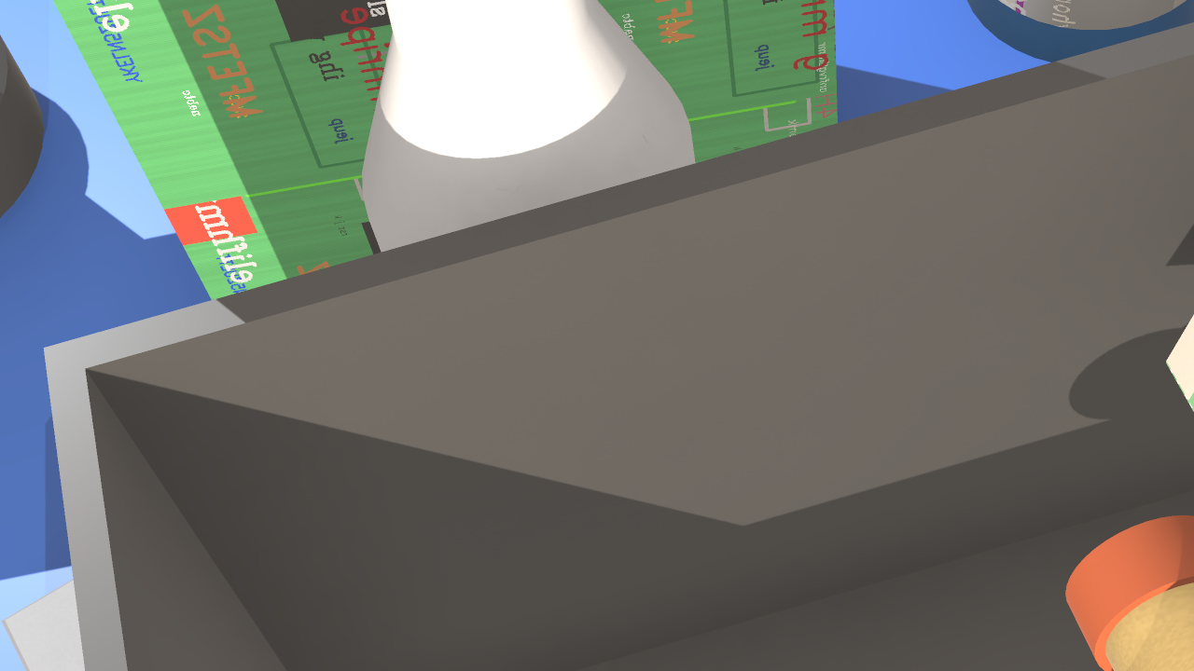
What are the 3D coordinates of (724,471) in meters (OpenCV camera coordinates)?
(0.025, 0.026, 0.390)

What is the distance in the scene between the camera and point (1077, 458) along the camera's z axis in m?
0.427

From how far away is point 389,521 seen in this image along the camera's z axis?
373 millimetres

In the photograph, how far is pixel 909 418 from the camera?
1.286ft

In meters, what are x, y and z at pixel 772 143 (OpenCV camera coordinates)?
(0.028, -0.030, 0.315)

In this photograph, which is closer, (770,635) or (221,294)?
(770,635)

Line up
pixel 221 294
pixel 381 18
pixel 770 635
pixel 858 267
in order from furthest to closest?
pixel 221 294, pixel 770 635, pixel 381 18, pixel 858 267

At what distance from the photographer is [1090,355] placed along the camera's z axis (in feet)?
1.278

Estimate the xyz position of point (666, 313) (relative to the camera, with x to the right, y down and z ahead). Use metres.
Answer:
(0.012, -0.004, 0.338)

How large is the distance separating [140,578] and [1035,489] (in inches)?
8.24

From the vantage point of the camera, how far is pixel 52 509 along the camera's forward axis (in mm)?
493

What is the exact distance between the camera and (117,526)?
0.300m

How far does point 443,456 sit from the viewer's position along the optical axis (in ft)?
1.175

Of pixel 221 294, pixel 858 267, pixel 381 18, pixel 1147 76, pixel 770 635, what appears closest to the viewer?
pixel 1147 76

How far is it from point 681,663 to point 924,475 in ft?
0.246

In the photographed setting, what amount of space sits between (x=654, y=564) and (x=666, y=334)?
0.288ft

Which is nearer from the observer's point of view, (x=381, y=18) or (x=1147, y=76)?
(x=1147, y=76)

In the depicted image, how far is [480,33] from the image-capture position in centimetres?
30.5

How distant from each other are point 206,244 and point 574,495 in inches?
5.36

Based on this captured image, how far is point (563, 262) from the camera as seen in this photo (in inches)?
12.50

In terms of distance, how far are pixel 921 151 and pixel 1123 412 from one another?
4.77 inches

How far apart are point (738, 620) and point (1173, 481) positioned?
0.336 feet
